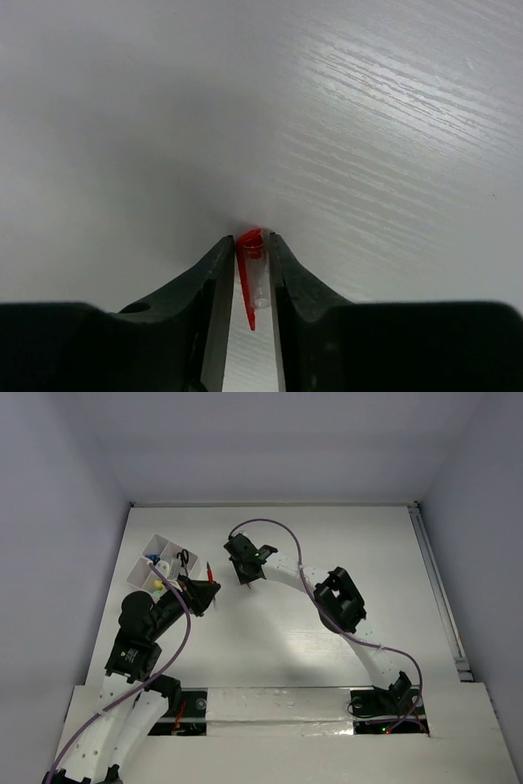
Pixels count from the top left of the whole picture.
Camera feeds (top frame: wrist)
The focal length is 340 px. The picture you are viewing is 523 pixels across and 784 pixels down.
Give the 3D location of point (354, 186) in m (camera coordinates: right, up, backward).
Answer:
(0.040, 0.004, -0.143)

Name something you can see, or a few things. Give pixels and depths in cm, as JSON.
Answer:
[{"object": "small red cap", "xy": [251, 240], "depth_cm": 14.5}]

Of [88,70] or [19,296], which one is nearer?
[88,70]

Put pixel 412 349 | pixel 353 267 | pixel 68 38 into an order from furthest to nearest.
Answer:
pixel 353 267
pixel 68 38
pixel 412 349

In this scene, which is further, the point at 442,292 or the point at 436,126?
the point at 442,292

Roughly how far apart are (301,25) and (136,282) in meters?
0.13

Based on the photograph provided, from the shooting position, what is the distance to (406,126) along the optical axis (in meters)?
0.14

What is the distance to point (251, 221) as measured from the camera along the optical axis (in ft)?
0.48

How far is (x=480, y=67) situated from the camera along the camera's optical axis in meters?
0.13

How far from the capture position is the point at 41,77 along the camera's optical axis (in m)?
0.13

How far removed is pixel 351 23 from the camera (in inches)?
4.97

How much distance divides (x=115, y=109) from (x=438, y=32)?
0.424ft

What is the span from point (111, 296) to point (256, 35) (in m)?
0.13

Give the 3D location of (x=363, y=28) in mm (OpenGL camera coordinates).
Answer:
(38, 64, -127)

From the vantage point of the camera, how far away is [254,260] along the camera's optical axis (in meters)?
0.15

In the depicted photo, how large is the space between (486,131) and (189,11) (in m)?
0.13

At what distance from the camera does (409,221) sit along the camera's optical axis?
0.485ft

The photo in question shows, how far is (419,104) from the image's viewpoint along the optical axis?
0.14 meters
